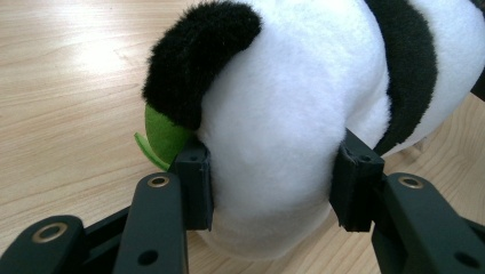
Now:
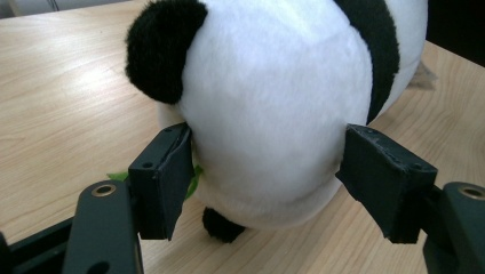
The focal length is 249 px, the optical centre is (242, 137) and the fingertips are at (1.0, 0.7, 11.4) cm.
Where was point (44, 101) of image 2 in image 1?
[32, 76]
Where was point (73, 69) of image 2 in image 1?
[72, 44]
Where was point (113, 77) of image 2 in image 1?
[116, 61]
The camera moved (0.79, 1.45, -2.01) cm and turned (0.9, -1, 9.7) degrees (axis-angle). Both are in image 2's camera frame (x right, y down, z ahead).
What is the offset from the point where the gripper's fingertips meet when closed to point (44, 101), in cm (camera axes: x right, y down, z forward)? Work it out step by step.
Same point in image 1: (32, 76)
Lens distortion: small
With the camera's turn undone = (32, 76) rotated by (-0.9, 1, -9.7) degrees = (33, 116)
Shift in y = 116 - 101 = 15 px
Pixels from centre = 116 - 137 = -21 px
Depth = (focal length * move down - pixels from centre * move ahead) / shift = (249 * 1.45 - (-21) * (-2.01)) / 15 = (361.05 - 42.21) / 15 = 318.84 / 15 = 21.3 cm
Right of the camera ≈ -17.2 cm
Down from the camera ≈ -3.1 cm
Offset = (right, down, depth) - fingertips = (-17.2, -3.1, 21.3) - (1.0, 0.7, 11.4) = (-18.2, -3.8, 9.9) cm
Between the fingers? no
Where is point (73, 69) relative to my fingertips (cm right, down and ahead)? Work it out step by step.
Same point in image 1: (72, 44)
Lens distortion: small
With the camera's turn undone = (72, 44) rotated by (-0.9, 1, -9.7) degrees = (66, 79)
Shift in y = 79 - 69 = 10 px
Pixels from centre = 79 - 137 = -58 px
Depth = (focal length * move down - pixels from centre * move ahead) / shift = (249 * 1.45 - (-58) * (-2.01)) / 10 = (361.05 - 116.58) / 10 = 244.47 / 10 = 24.4 cm
Right of the camera ≈ -16.7 cm
Down from the camera ≈ -6.8 cm
Offset = (right, down, depth) - fingertips = (-16.7, -6.8, 24.4) - (1.0, 0.7, 11.4) = (-17.7, -7.5, 13.0) cm
Between the fingers? no
